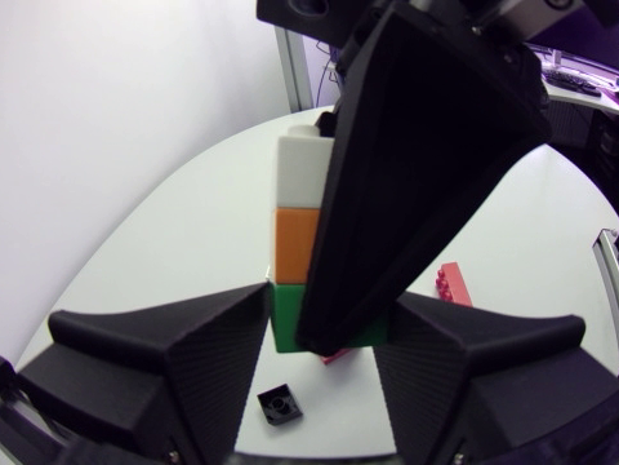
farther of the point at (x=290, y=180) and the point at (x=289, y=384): point at (x=289, y=384)
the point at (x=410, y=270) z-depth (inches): 2.6
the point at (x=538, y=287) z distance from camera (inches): 10.9
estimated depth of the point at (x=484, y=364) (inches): 2.0
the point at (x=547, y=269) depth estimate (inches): 11.5
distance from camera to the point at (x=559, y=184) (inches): 15.6
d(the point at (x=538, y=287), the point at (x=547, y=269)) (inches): 1.5
